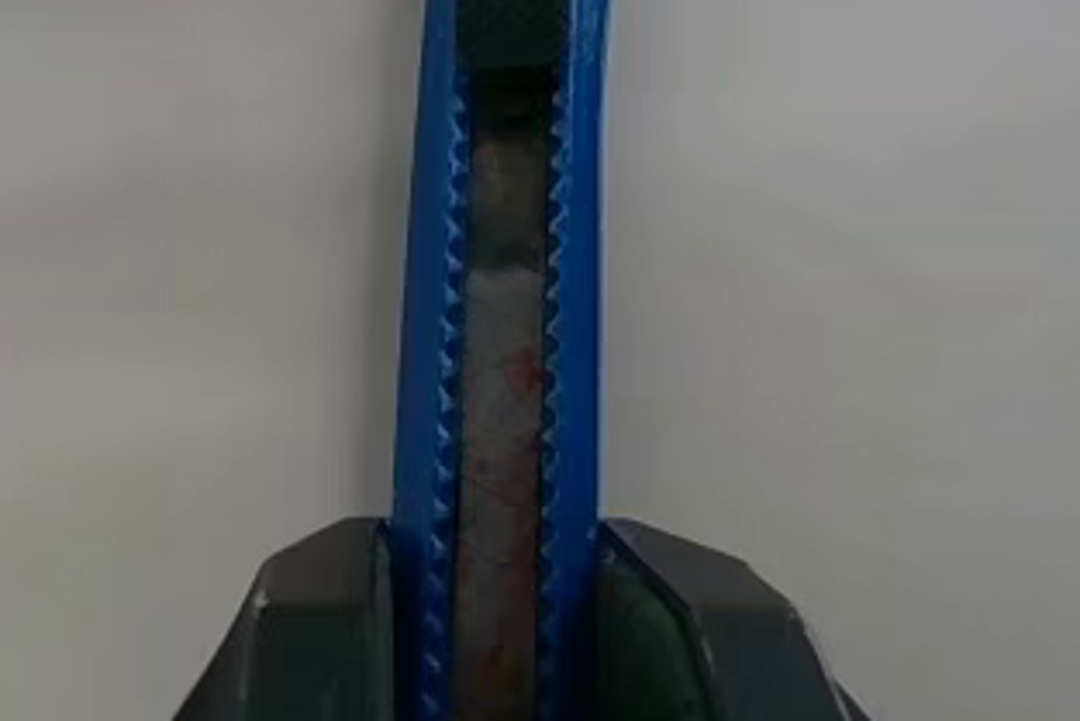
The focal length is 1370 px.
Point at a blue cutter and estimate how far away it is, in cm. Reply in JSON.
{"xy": [495, 305], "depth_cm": 10.1}
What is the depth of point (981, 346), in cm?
10.2
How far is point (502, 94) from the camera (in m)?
0.106
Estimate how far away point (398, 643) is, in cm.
9.3
